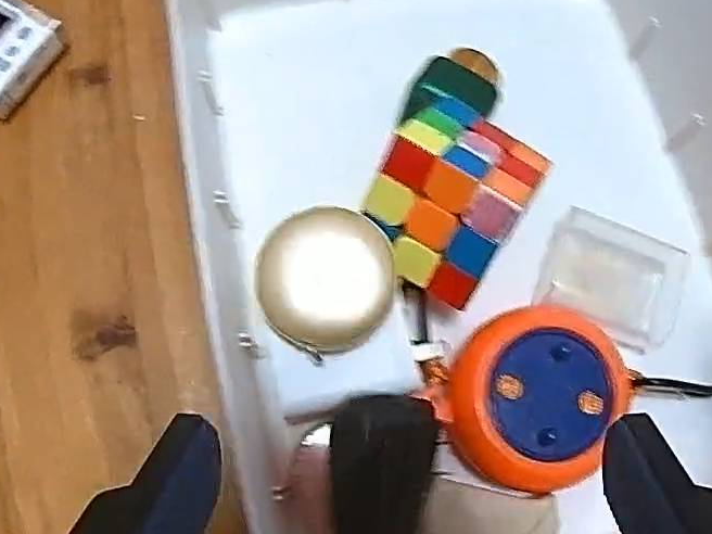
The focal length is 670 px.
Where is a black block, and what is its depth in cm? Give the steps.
Pixel: (376, 487)
Opposite edges: (328, 475), (432, 475)
Span in pixels = 432 - 328 = 104 px
True span ≈ 3.7 cm
Distance = focal length · true span / span in pixels = 670 · 3.7 / 104 = 23.8 cm
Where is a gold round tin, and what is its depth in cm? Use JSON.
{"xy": [322, 277], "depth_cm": 24.7}
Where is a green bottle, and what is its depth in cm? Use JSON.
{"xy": [452, 79], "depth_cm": 29.2}
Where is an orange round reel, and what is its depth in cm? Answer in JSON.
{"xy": [541, 402], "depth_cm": 25.8}
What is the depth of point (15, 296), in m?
0.27
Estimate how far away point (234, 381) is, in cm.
20.2
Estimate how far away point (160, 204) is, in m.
0.30
